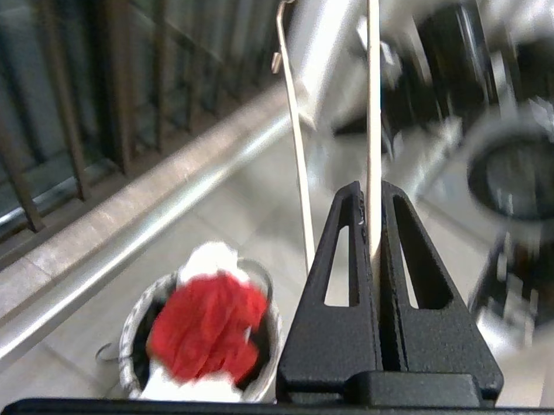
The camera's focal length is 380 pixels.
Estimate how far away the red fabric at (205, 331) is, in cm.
83.3
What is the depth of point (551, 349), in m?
0.360
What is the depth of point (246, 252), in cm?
152.6
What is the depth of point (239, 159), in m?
1.485
